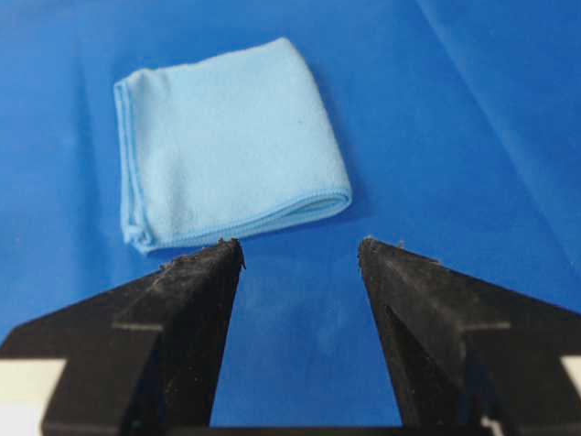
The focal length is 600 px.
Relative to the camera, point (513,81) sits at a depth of 17 inches.
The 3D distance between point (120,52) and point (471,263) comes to 13 inches.
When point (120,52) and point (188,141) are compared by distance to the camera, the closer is point (188,141).
